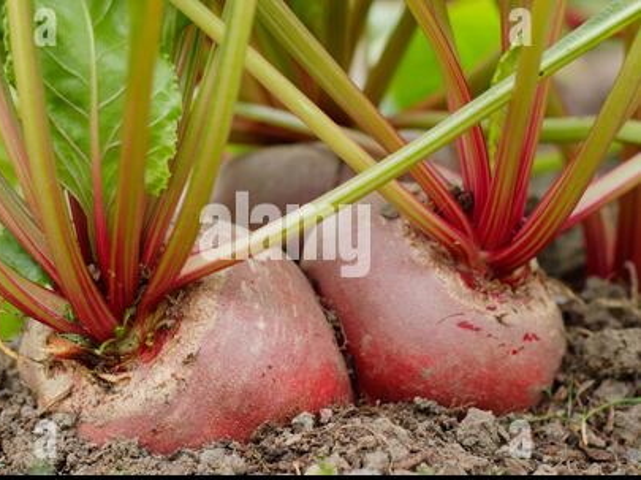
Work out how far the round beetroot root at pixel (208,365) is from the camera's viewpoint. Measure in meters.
That's 0.403 m.

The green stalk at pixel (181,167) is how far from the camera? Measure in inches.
I'd estimate 15.5 in.

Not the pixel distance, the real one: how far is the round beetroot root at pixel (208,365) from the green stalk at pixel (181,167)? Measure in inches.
About 2.1 in, straight-line.

